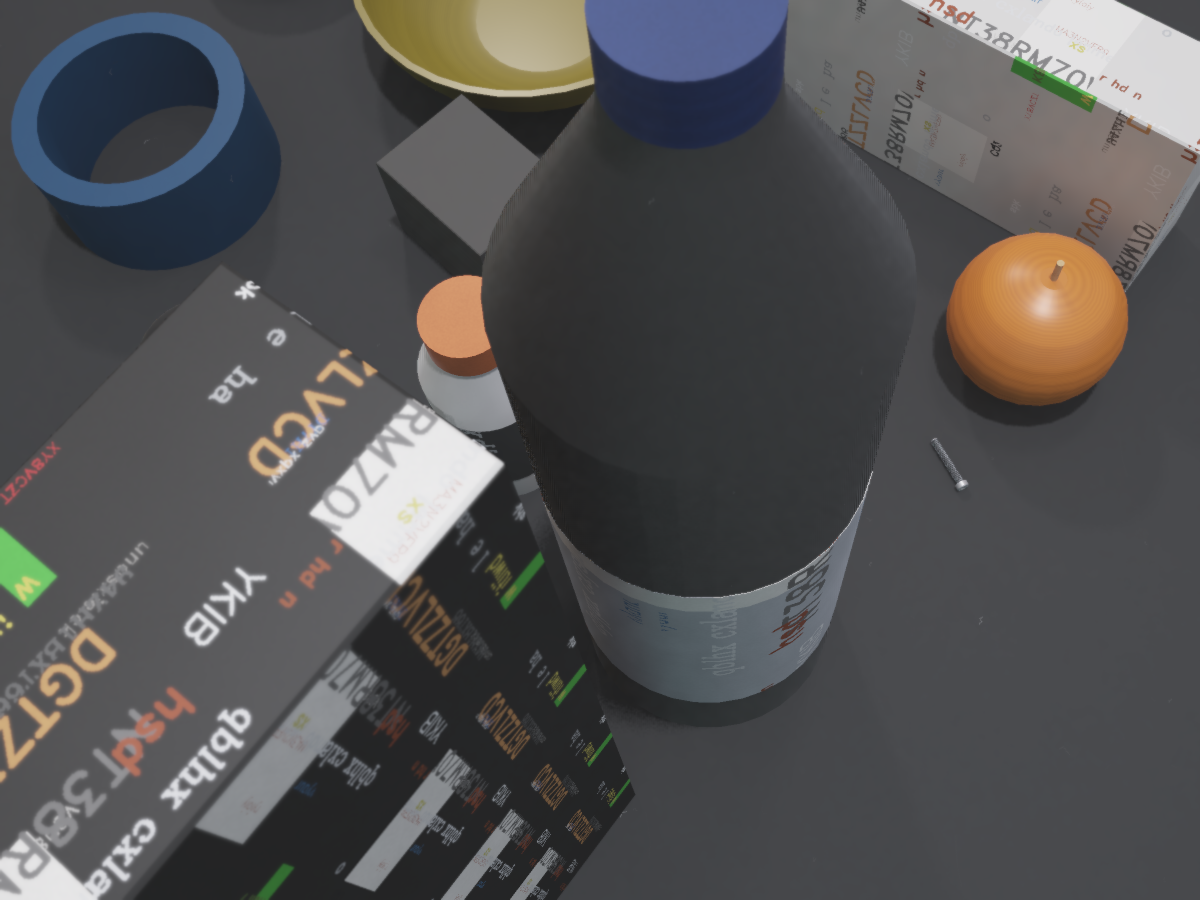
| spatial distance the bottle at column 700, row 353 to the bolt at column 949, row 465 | 28.2 cm |
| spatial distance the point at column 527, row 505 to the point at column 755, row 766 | 12.9 cm |
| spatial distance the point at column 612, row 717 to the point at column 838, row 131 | 26.4 cm |
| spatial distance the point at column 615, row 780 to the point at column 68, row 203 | 31.5 cm |
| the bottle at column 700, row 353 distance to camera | 22.8 cm |
